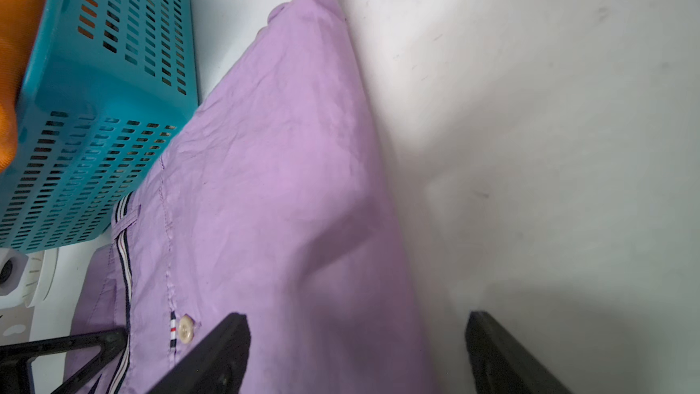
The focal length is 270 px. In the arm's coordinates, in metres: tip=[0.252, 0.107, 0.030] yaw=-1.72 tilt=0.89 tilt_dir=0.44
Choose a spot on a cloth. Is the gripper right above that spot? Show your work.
Cloth: at (256, 226)
Going straight down, the gripper lands at: (370, 319)
Gap right in the image ≈ -0.059 m
Gap up in the image ≈ 0.033 m
Image right, in the arm's axes = (cos(yaw), sin(yaw)) = (cos(-1.72), sin(-1.72)) = (-0.149, -0.989)
Image up, in the arm's axes = (-sin(yaw), cos(yaw)) = (0.989, -0.149)
Move = gap right * image right + gap up * image up = -0.059 * (-0.149, -0.989) + 0.033 * (0.989, -0.149) = (0.041, 0.053) m
Target = tip + move = (0.252, 0.107) + (0.041, 0.053) = (0.293, 0.160) m
Distance to move = sqrt(0.041^2 + 0.053^2) = 0.067 m
Lined up (within 0.02 m)? 0.067 >= 0.02, so no
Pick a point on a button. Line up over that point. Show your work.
Button: at (187, 323)
Going straight down, the gripper lands at: (370, 319)
Gap right in the image ≈ -0.119 m
Gap up in the image ≈ -0.017 m
Image right, in the arm's axes = (cos(yaw), sin(yaw)) = (cos(-1.72), sin(-1.72)) = (-0.149, -0.989)
Image up, in the arm's axes = (-sin(yaw), cos(yaw)) = (0.989, -0.149)
Move = gap right * image right + gap up * image up = -0.119 * (-0.149, -0.989) + (-0.017) * (0.989, -0.149) = (0.001, 0.120) m
Target = tip + move = (0.252, 0.107) + (0.001, 0.120) = (0.253, 0.227) m
Distance to move = sqrt(0.001^2 + 0.120^2) = 0.120 m
Lined up to begin with (within 0.02 m)? 0.120 >= 0.02, so no
